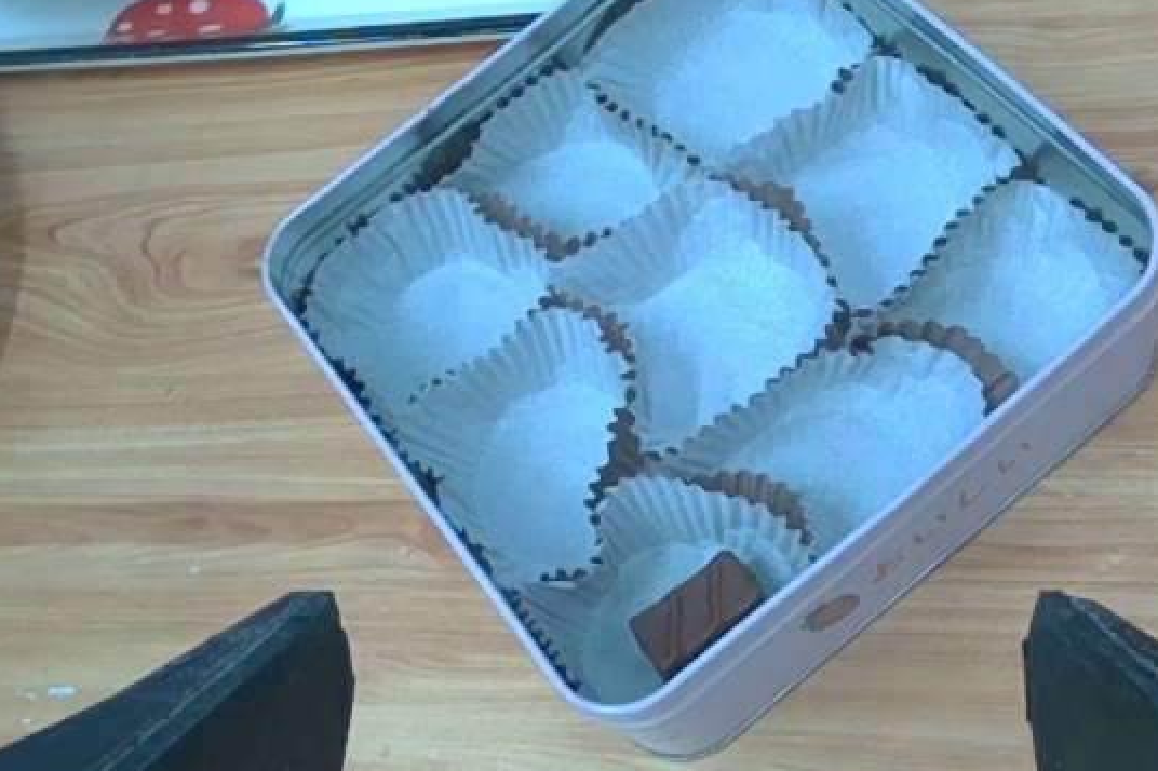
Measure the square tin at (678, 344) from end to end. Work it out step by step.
Actual size ≈ 18.9 cm
Endpoints: (444, 531), (1012, 80)
Size in the image = √((1012 - 444)² + (531 - 80)²) = 725 px
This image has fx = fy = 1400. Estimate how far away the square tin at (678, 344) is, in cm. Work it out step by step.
Distance = focal length × actual size / size in the image = 1400 × 18.9 / 725 = 36.5 cm
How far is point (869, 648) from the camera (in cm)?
36.6
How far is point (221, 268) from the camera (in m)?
0.467
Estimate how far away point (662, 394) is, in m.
0.378
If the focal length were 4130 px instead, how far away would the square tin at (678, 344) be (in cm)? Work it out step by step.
Distance = focal length × actual size / size in the image = 4130 × 18.9 / 725 = 107.7 cm
